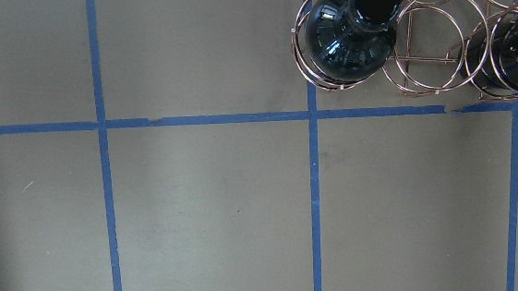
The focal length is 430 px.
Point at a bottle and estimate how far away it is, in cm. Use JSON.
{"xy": [362, 48], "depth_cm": 30.5}
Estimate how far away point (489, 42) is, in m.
0.383
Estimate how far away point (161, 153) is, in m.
0.497
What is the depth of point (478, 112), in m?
0.494
